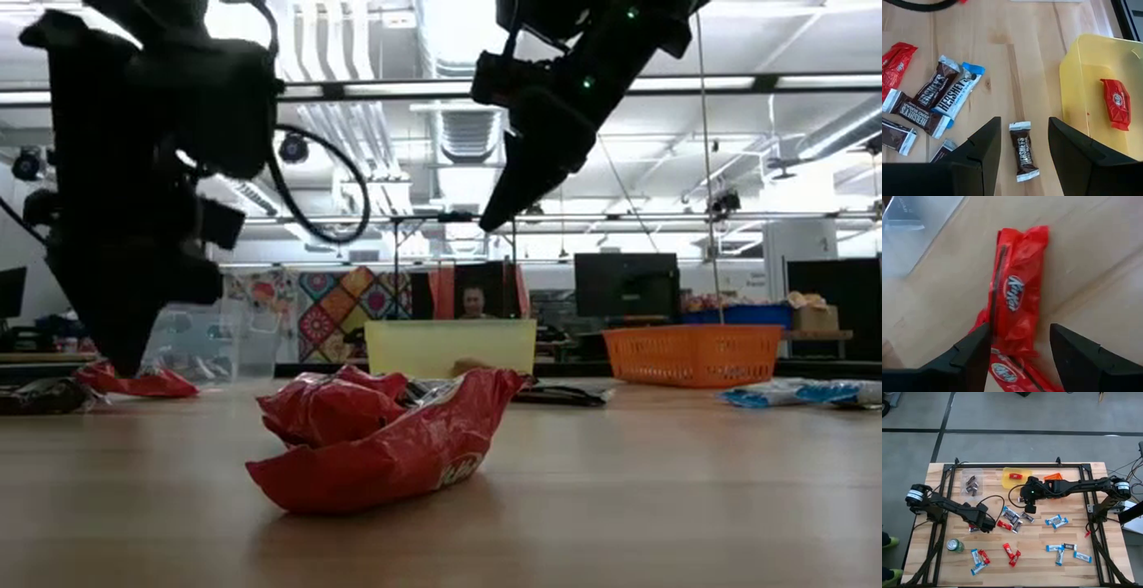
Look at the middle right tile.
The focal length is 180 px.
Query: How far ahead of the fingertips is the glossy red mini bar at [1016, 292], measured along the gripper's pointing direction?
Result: 0.010 metres
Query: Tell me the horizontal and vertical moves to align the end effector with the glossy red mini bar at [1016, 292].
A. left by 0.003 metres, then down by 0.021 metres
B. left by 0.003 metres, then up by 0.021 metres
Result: B.
